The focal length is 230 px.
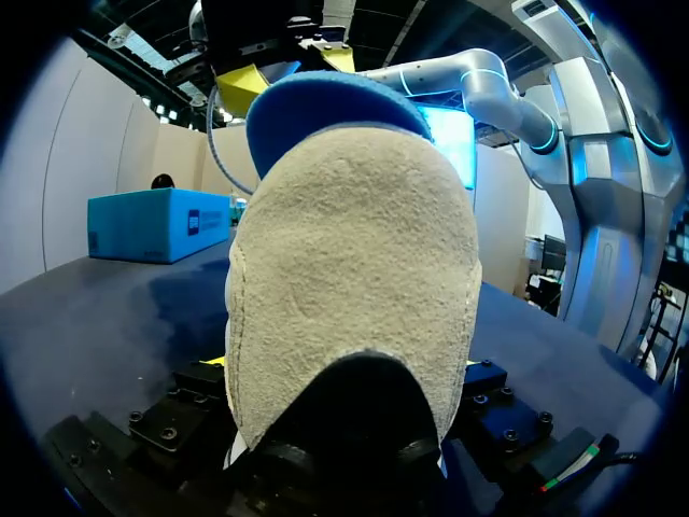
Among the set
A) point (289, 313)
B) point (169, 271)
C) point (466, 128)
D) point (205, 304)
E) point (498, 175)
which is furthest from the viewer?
point (498, 175)

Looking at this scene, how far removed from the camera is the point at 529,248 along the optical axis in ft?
6.888

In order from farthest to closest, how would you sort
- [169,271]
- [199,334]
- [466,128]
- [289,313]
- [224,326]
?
[466,128] → [169,271] → [224,326] → [199,334] → [289,313]

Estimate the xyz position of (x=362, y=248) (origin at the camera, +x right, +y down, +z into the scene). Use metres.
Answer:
(0.004, -0.003, 0.050)

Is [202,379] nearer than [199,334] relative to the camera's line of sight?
Yes

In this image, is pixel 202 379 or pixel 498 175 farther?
pixel 498 175

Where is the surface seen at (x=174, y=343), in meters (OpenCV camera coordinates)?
(-0.134, 0.063, 0.138)

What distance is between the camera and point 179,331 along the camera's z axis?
156mm

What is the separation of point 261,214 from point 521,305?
41.1 centimetres

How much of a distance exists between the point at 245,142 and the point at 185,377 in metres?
2.728

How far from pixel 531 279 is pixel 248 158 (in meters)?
3.358

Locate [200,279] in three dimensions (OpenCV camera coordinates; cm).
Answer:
(-20.8, 2.3, 28.9)

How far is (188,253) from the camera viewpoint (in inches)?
16.14

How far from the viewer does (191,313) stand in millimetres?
189

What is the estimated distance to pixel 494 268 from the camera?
7.244 feet

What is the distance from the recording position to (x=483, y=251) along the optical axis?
2.184 m

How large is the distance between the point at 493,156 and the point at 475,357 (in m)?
2.704

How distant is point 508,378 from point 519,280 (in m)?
2.959

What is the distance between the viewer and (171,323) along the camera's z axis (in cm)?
16.2

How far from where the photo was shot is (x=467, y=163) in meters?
1.417

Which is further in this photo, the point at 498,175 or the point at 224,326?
the point at 498,175

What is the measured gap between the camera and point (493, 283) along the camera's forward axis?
88.43 inches

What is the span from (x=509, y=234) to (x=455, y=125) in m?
1.489
